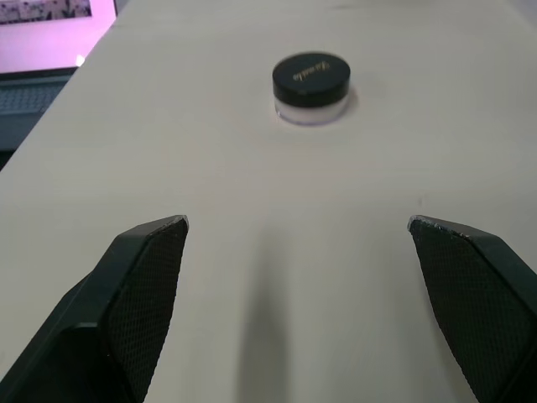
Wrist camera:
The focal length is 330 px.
The estimated depth of the black round compact from the camera is 0.211 m.
